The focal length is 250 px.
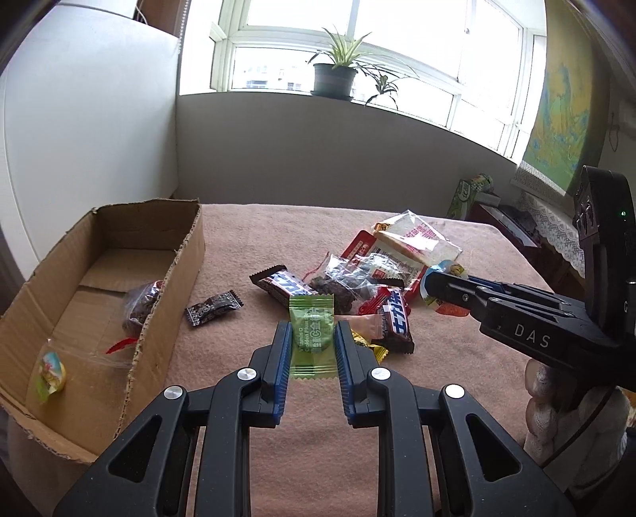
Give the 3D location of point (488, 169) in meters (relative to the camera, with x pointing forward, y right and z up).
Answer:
(0.872, 0.817, 0.448)

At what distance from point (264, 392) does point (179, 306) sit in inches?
5.80

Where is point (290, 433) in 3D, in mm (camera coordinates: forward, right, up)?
(136, -16, -113)

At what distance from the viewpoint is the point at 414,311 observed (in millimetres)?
247

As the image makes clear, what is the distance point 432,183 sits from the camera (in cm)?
88.9

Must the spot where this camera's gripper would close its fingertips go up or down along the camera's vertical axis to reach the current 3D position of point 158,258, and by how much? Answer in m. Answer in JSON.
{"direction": "up", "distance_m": 0.042}

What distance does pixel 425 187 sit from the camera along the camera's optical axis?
0.897 meters

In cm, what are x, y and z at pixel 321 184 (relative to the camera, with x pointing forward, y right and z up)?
(82.4, 2.5, 27.9)

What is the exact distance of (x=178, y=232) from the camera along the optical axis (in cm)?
25.1

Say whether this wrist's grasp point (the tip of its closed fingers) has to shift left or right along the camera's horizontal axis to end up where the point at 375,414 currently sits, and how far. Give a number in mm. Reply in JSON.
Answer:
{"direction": "right", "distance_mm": 19}

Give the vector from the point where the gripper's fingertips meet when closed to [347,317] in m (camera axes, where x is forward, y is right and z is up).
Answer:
(0.079, 0.029, -0.011)

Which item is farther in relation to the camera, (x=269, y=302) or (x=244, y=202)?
(x=244, y=202)

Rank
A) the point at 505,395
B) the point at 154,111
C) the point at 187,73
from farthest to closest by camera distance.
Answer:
the point at 187,73 → the point at 154,111 → the point at 505,395

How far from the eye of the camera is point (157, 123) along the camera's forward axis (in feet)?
1.540

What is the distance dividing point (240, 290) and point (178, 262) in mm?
82

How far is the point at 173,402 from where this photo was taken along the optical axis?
59 millimetres

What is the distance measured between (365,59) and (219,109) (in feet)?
3.631

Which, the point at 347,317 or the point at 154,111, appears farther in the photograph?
the point at 154,111

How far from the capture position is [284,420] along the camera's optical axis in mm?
142

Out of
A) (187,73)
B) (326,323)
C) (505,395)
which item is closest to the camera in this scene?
(326,323)

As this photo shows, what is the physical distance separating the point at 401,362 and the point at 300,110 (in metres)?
0.736

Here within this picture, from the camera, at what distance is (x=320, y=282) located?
0.766ft

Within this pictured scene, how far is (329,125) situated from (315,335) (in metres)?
0.752

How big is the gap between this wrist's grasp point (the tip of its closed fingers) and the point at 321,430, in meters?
0.080

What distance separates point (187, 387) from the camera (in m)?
0.147

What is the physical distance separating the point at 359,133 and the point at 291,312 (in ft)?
2.532

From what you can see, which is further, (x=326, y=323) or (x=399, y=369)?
(x=399, y=369)
